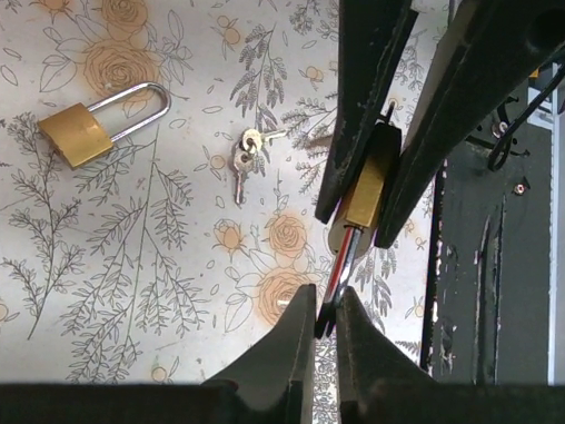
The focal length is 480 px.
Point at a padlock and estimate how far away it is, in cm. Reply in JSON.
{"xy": [75, 132], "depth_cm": 25.7}
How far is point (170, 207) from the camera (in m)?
0.287
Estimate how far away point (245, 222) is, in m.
0.306
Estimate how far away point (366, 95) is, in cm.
10.9
